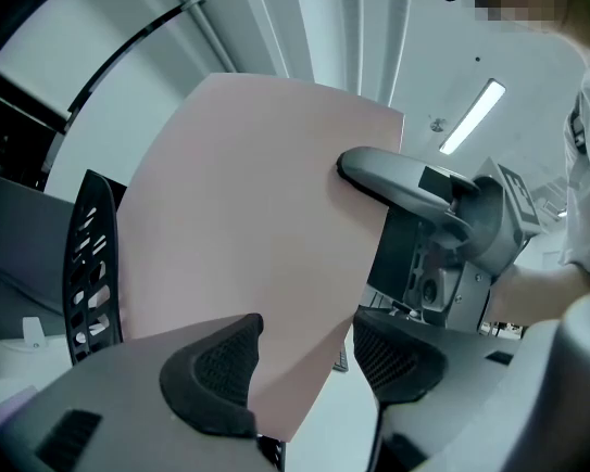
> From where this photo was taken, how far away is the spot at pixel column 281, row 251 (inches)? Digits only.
4.2
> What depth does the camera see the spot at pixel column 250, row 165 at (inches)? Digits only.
4.2
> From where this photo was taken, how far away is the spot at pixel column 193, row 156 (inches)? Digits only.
4.3
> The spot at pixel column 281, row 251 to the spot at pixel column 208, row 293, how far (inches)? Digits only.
2.3
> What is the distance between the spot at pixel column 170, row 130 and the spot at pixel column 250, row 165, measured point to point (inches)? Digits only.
3.7
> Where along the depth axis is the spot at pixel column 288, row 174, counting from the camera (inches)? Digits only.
4.2
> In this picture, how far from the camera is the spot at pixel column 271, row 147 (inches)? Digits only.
4.3
